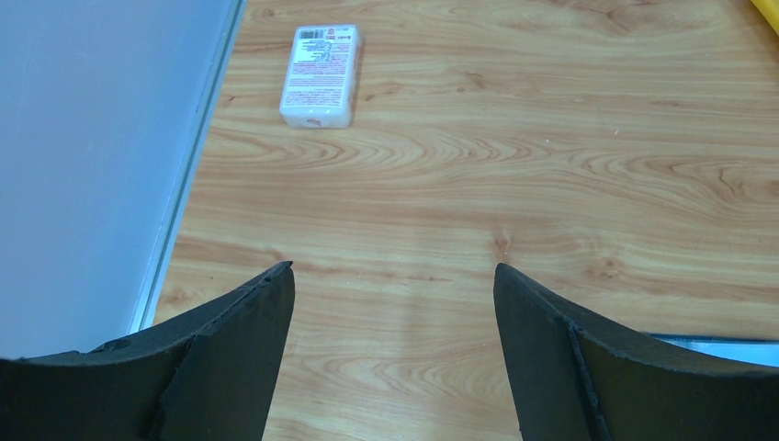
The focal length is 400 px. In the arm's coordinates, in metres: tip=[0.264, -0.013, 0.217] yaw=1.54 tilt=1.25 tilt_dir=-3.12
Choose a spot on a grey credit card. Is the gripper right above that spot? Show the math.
Grey credit card: at (753, 351)
Spot straight below the gripper: (427, 327)
Error right in the picture ≈ 0.243 m
Error up in the picture ≈ -0.021 m
Picture right, in the arm's axes = (cos(yaw), sin(yaw)) = (cos(1.54), sin(1.54)) = (0.031, 1.000)
Picture up, in the arm's axes = (-sin(yaw), cos(yaw)) = (-1.000, 0.031)
Move = error right * picture right + error up * picture up = 0.243 * (0.031, 1.000) + (-0.021) * (-1.000, 0.031) = (0.029, 0.242) m
New position = tip + move = (0.264, -0.013) + (0.029, 0.242) = (0.293, 0.229) m
Length of the move = sqrt(0.029^2 + 0.242^2) = 0.244 m
Lined up (within 0.02 m)? 0.244 >= 0.02, so no
